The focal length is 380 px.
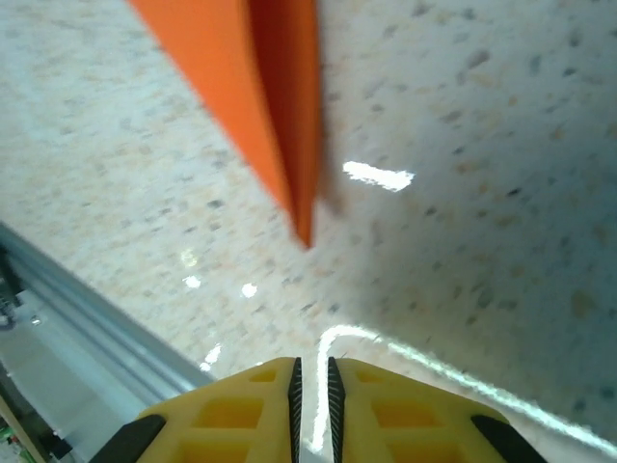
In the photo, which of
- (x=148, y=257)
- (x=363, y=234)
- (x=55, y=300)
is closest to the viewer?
(x=363, y=234)

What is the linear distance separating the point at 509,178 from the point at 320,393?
0.314ft

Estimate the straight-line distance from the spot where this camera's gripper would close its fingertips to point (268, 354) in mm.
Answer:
50

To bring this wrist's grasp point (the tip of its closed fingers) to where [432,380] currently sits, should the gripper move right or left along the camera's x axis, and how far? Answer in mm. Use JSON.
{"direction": "right", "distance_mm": 30}

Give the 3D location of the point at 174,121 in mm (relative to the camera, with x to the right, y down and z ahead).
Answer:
(-40, -34, 112)

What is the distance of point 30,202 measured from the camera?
0.22 m

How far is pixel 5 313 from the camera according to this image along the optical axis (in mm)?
384

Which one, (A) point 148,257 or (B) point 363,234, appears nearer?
(B) point 363,234

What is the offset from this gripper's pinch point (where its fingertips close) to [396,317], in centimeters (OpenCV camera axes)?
(2.0, -1.4, 0.2)

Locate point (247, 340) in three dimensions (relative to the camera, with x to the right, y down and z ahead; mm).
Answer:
(-24, 40, 143)

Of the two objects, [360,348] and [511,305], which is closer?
[511,305]

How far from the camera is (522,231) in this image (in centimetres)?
6.8

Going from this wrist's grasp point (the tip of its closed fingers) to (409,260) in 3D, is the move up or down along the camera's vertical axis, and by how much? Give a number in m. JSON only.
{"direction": "up", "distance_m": 0.029}

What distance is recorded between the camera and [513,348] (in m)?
0.08

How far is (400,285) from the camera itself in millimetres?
90

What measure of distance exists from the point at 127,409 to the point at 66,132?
246mm

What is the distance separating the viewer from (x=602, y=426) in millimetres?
75

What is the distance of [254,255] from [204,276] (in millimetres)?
33

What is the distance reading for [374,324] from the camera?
0.329ft

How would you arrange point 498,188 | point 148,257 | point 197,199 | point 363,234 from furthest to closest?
point 148,257
point 197,199
point 363,234
point 498,188

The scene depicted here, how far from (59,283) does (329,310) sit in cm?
24.2

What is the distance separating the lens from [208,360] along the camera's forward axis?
0.563ft

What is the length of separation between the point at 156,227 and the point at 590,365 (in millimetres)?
139

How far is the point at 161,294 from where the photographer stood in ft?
0.56

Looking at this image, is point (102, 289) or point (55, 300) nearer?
point (102, 289)

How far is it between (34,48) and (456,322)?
0.17m

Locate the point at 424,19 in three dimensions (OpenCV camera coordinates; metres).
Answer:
(0.019, -0.036, 0.063)
